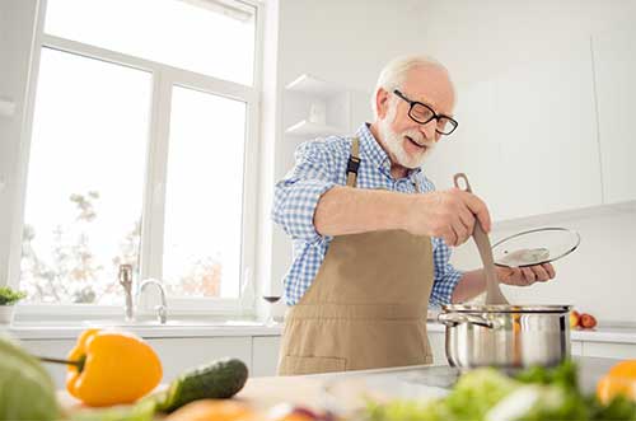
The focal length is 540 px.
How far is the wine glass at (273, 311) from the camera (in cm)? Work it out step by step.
Edge pixels: (271, 295), (275, 325)
True size ≈ 15.4 cm
Apparent size = sqrt((275 - 271)^2 + (325 - 295)^2) = 30 px
Distance from the camera = focal length * true size / apparent size = 540 * 15.4 / 30 = 277.2 cm
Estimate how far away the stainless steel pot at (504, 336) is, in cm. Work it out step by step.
Edge pixels: (444, 336), (570, 336)
True size ≈ 15.9 cm
Apparent size = 570 - 444 = 126 px
Distance from the camera = focal length * true size / apparent size = 540 * 15.9 / 126 = 68.1 cm
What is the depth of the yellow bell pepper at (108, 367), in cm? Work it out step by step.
Edge pixels: (67, 371), (163, 371)
True size ≈ 11.0 cm
Apparent size = 163 - 67 = 96 px
Distance from the camera = focal length * true size / apparent size = 540 * 11.0 / 96 = 61.9 cm
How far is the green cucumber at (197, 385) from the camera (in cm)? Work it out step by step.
Edge pixels: (159, 398), (248, 377)
True size ≈ 10.6 cm
Apparent size = sqrt((248 - 159)^2 + (398 - 377)^2) = 91 px
Distance from the camera = focal length * true size / apparent size = 540 * 10.6 / 91 = 62.9 cm
